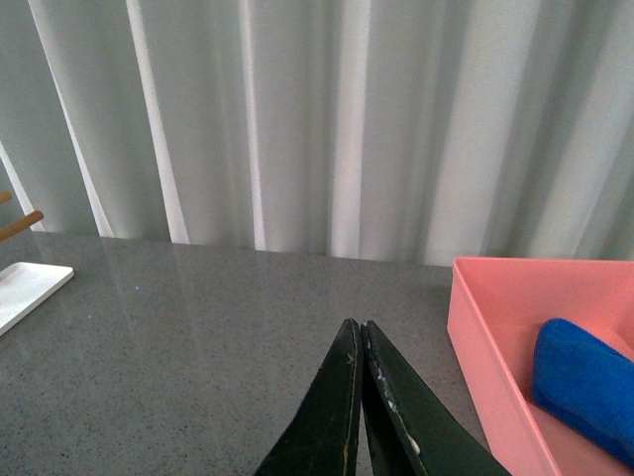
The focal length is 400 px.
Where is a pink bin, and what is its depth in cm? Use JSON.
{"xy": [502, 297], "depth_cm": 52.4}
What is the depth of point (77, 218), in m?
0.765
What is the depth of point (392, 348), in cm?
8.5
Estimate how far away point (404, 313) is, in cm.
56.4
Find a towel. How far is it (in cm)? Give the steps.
Position in the image: (581, 379)
Edges: (568, 426), (617, 352)
Size in pixels = √((617 − 568)² + (426 − 352)²) = 89 px
Actual size ≈ 8.7 cm
Depth = focal length × actual size ÷ size in pixels = 400 × 8.7 ÷ 89 = 39.1 cm
